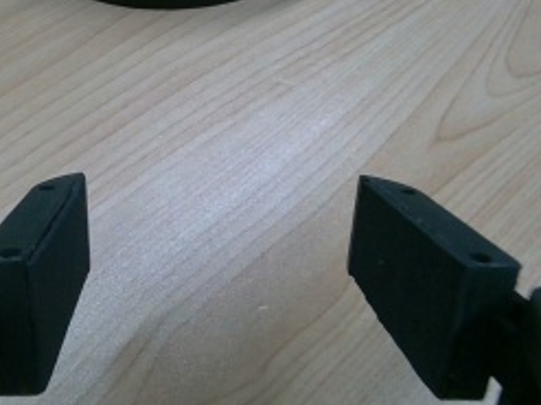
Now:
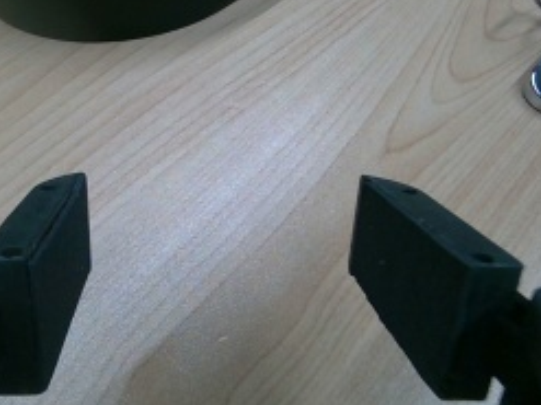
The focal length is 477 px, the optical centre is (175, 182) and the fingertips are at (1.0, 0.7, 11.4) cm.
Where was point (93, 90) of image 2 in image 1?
[141, 55]
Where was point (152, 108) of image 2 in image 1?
[200, 77]
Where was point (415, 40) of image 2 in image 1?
[472, 32]
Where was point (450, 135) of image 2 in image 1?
[504, 129]
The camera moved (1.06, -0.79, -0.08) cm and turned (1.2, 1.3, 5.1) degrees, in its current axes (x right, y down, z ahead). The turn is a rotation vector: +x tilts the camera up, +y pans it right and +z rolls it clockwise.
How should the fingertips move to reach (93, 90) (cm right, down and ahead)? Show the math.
In image 1: (141, 55)
Lens distortion: small
Without the rotation = (141, 55) rotated by (-1.2, -1.3, -5.1) degrees = (120, 69)
Shift in x = 120 - 93 = 27 px
Pixels from centre = 120 - 175 = -55 px
Depth = (focal length * move right - pixels from centre * move ahead) / shift = (477 * 1.06 - (-55) * (-0.08)) / 27 = (505.62 - 4.4) / 27 = 501.22 / 27 = 18.6 cm
Right of the camera = (x - centre x) * depth / focal length = (93 - 175) * 18.6 / 477 = -3.2 cm
Down from the camera = (y - centre y) * depth / focal length = (90 - 182) * 18.6 / 477 = -3.6 cm
Offset = (right, down, depth) - fingertips = (-3.2, -3.6, 18.6) - (1.0, 0.7, 11.4) = (-4.2, -4.3, 7.2) cm
Would closing now pinch that exact spot? no
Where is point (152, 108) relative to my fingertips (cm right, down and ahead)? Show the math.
In image 1: (200, 77)
Lens distortion: small
Without the rotation = (200, 77) rotated by (-1.2, -1.3, -5.1) degrees = (180, 86)
Shift in x = 180 - 152 = 28 px
Pixels from centre = 180 - 175 = 5 px
Depth = (focal length * move right - pixels from centre * move ahead) / shift = (477 * 1.06 - 5 * (-0.08)) / 28 = (505.62 - (-0.4)) / 28 = 506.02 / 28 = 18.1 cm
Right of the camera = (x - centre x) * depth / focal length = (152 - 175) * 18.1 / 477 = -0.9 cm
Down from the camera = (y - centre y) * depth / focal length = (108 - 182) * 18.1 / 477 = -2.8 cm
Offset = (right, down, depth) - fingertips = (-0.9, -2.8, 18.1) - (1.0, 0.7, 11.4) = (-1.9, -3.5, 6.7) cm
Would closing now pinch that exact spot? no
